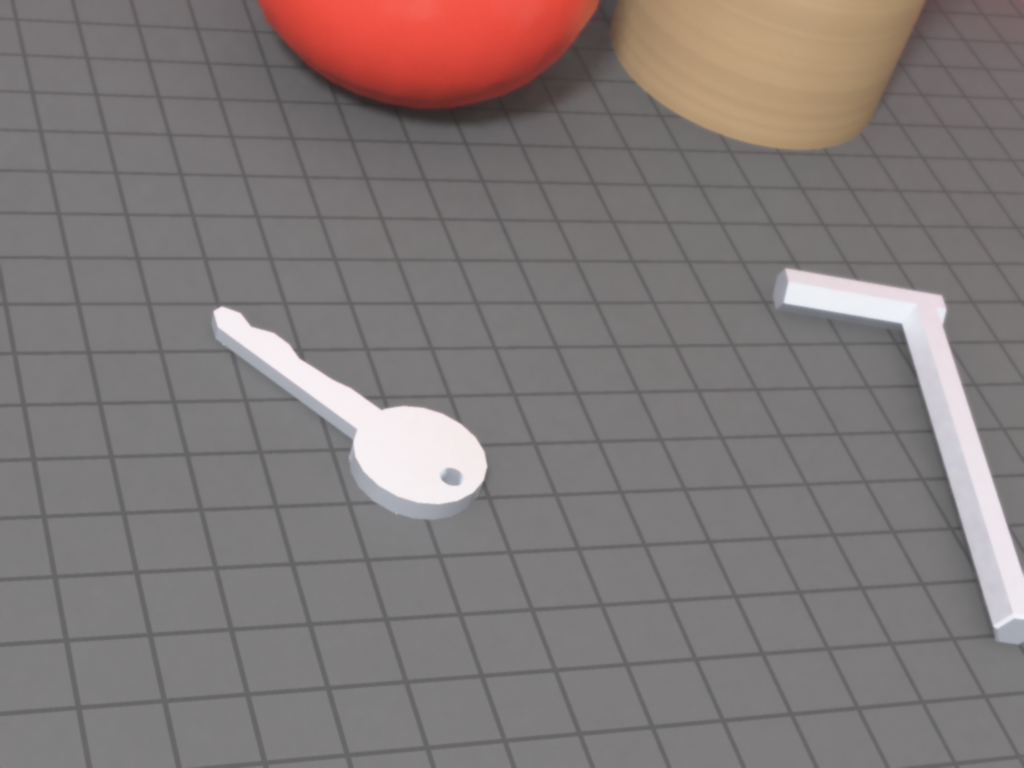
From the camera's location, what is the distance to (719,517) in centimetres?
32.7

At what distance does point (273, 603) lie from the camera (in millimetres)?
289

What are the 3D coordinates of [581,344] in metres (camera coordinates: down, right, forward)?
(-0.007, 0.012, 0.350)

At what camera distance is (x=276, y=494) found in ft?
1.000

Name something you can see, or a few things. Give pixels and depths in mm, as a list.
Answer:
- hex key (943,418): 352 mm

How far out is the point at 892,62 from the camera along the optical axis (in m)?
0.415

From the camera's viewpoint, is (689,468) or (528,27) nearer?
(689,468)

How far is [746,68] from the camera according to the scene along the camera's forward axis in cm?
40.2

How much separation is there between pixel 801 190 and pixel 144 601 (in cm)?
17.8

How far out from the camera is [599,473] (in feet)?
1.073

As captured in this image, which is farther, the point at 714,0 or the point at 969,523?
the point at 714,0

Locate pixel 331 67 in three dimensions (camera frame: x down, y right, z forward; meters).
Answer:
(-0.058, -0.033, 0.368)

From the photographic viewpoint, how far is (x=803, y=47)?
0.397 metres

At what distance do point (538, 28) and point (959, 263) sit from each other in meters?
0.101

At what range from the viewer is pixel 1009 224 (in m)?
0.415

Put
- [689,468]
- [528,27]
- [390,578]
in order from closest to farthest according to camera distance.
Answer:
[390,578] < [689,468] < [528,27]

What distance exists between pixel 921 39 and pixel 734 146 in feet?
0.262

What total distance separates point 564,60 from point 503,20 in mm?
63
